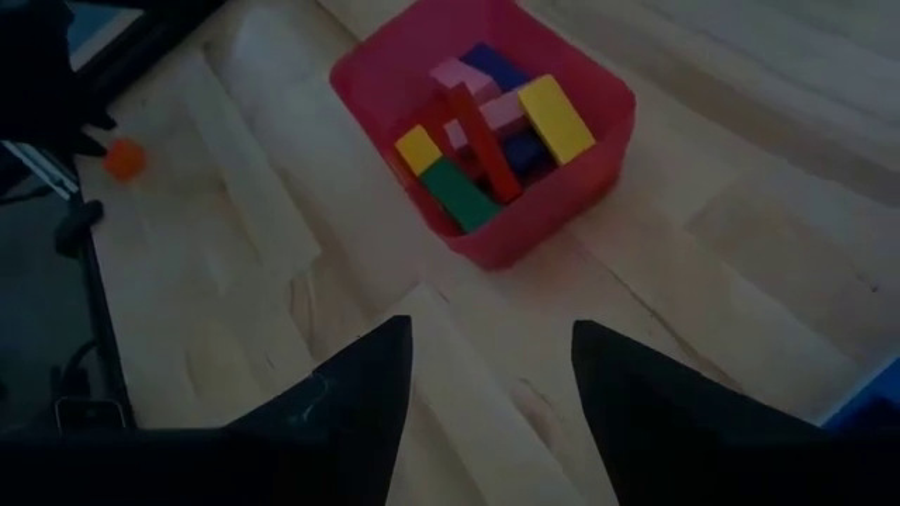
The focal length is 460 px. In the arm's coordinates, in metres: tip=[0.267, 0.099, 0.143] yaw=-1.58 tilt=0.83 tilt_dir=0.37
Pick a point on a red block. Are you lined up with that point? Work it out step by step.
Red block: at (480, 134)
Going straight down, the gripper lands at: (585, 395)
Error right in the picture ≈ -0.040 m
Error up in the picture ≈ 0.149 m
Picture right, in the arm's axes = (cos(yaw), sin(yaw)) = (cos(-1.58), sin(-1.58)) = (-0.009, -1.000)
Picture up, in the arm's axes = (-sin(yaw), cos(yaw)) = (1.000, -0.009)
Move = error right × picture right + error up × picture up = -0.040 × (-0.009, -1.000) + 0.149 × (1.000, -0.009) = (0.149, 0.039) m
New position = tip + move = (0.267, 0.099) + (0.149, 0.039) = (0.416, 0.138) m
Length of the move = √(0.149² + 0.039²) = 0.154 m
Lined up (within 0.02 m)? 0.154 ≥ 0.02, so no
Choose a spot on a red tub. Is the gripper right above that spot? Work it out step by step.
Red tub: at (383, 85)
Going straight down, the gripper lands at: (585, 395)
Error right in the picture ≈ -0.120 m
Error up in the picture ≈ 0.226 m
Picture right, in the arm's axes = (cos(yaw), sin(yaw)) = (cos(-1.58), sin(-1.58)) = (-0.009, -1.000)
Picture up, in the arm's axes = (-sin(yaw), cos(yaw)) = (1.000, -0.009)
Move = error right × picture right + error up × picture up = -0.120 × (-0.009, -1.000) + 0.226 × (1.000, -0.009) = (0.227, 0.118) m
New position = tip + move = (0.267, 0.099) + (0.227, 0.118) = (0.494, 0.217) m
Length of the move = √(0.227² + 0.118²) = 0.256 m
Lined up (within 0.02 m)? 0.256 ≥ 0.02, so no
